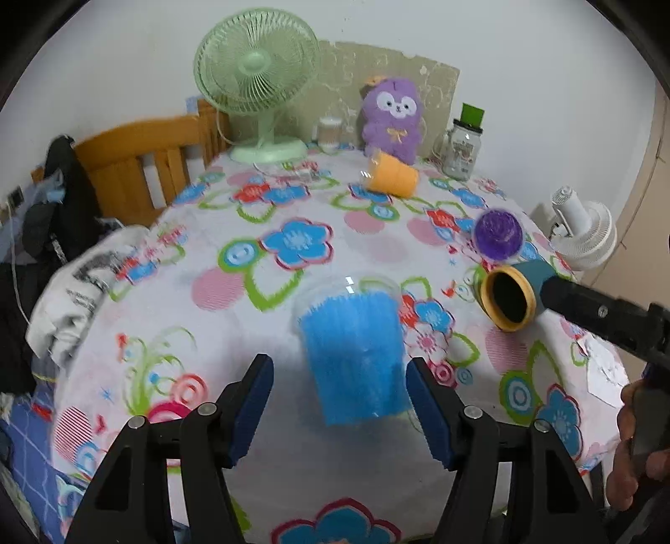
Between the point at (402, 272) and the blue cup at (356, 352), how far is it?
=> 15.4 cm
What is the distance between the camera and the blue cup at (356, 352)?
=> 13.6 cm
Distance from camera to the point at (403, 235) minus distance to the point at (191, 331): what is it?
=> 12.3 cm
